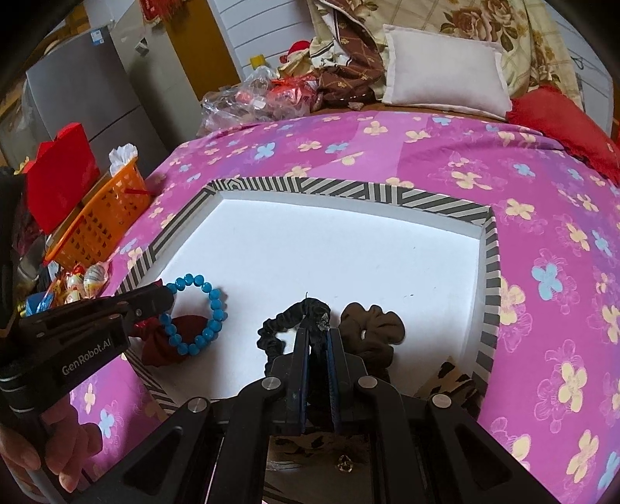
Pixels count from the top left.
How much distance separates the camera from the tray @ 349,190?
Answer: 20.5 cm.
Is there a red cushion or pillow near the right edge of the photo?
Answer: Yes, there is.
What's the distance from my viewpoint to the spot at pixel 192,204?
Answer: 27.4 cm.
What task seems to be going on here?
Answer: Someone seems to be using a hand-held gripper to pick up or sort hair ties and a bracelet in a shallow box.
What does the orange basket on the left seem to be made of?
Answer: It seems to be made of plastic.
